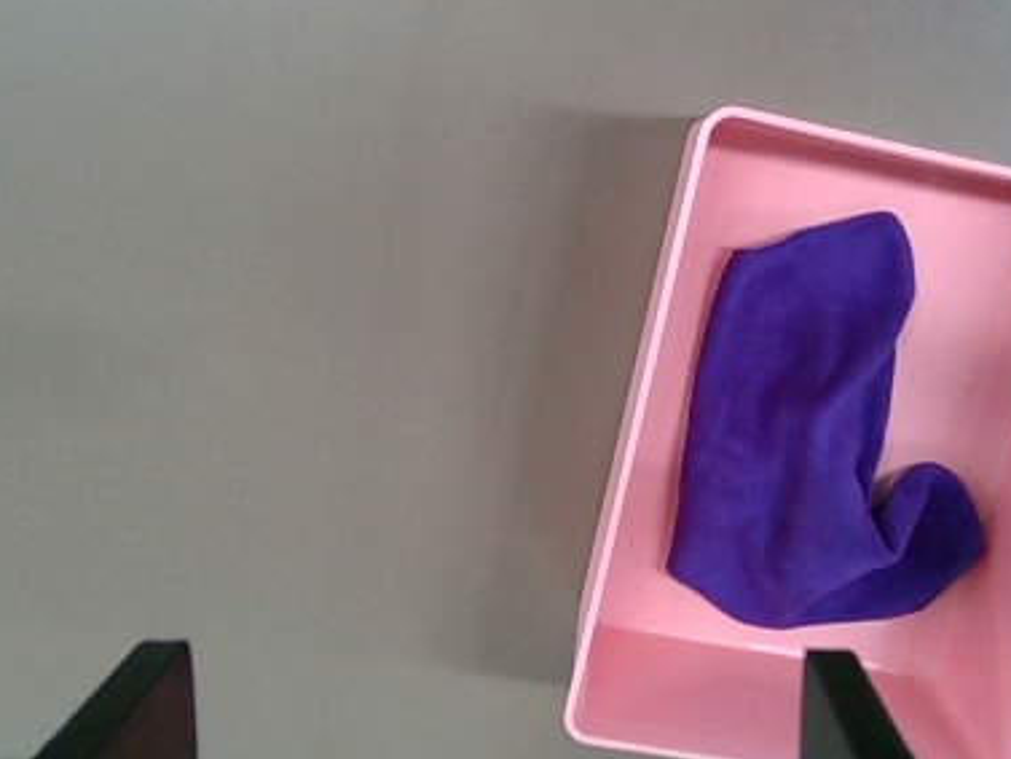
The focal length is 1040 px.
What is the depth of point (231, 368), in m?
0.575
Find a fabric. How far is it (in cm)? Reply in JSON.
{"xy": [789, 537], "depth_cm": 56.9}
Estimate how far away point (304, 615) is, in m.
0.611
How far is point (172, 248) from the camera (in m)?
0.559
